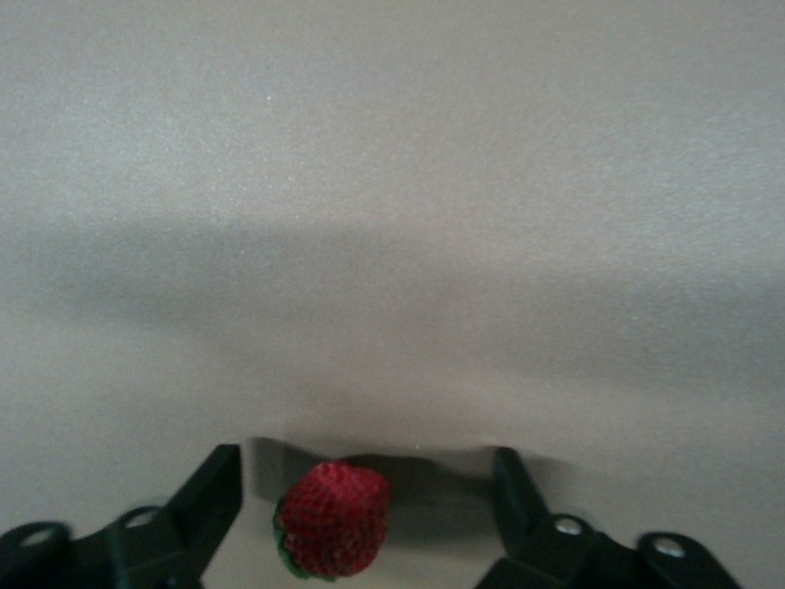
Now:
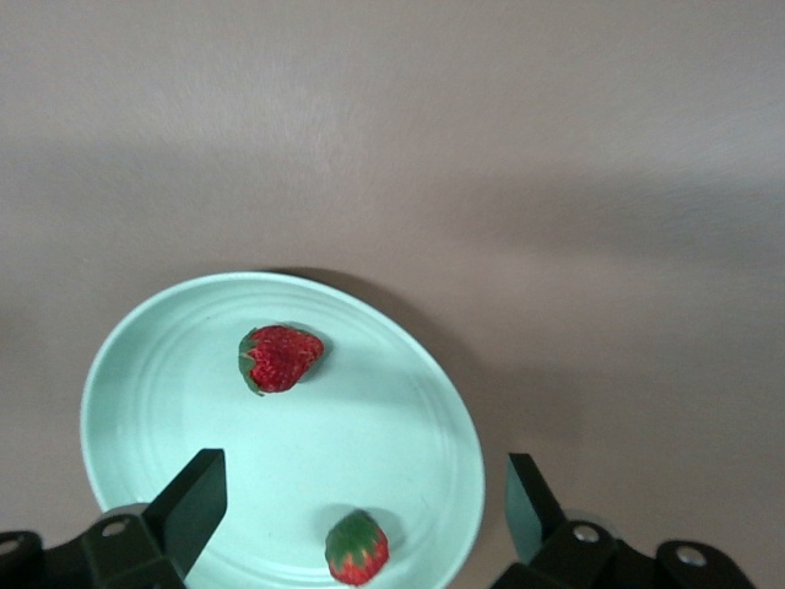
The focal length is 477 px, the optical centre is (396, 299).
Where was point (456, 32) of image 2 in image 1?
out of view
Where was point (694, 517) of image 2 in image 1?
[18, 437]
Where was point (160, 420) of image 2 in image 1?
out of view
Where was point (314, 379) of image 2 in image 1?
out of view
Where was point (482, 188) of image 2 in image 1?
out of view
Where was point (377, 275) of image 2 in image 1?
out of view
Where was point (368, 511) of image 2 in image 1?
out of view
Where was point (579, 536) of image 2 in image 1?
on the gripper
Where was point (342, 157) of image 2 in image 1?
out of view
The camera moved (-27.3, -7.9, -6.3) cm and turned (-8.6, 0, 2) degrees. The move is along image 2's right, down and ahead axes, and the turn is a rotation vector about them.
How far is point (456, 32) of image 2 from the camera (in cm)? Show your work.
Match in image 1: out of view, so can't triangulate
Depth by eye: about 18.8 cm
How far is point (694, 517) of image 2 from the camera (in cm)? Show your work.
Match in image 1: (18, 437)
Lens distortion: small
Without the rotation = (18, 437) rotated by (8.6, 0, -2) degrees = (34, 375)
Disparity in x = 34 - 694 = -660 px
Pixels from centre = 34 - 396 = -362 px
Depth = (focal length * move right - pixels from centre * move ahead) / disparity = (477 * (-27.3) - (-362) * (-6.3)) / (-660) = (-13022.1 - 2280.6) / (-660) = -15302.7 / (-660) = 23.2 cm
